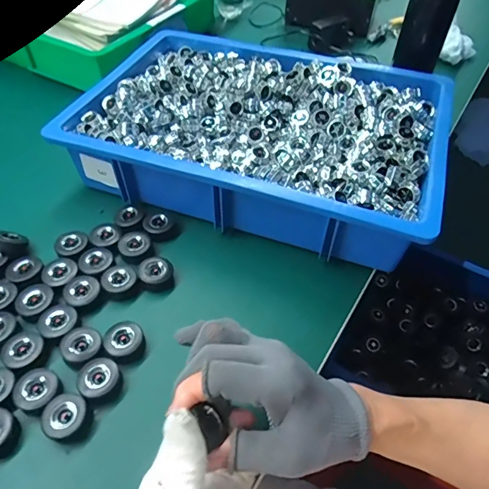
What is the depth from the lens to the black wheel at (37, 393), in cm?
37.3
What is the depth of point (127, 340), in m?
0.397
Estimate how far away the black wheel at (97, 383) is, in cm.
38.1
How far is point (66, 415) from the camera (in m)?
0.346
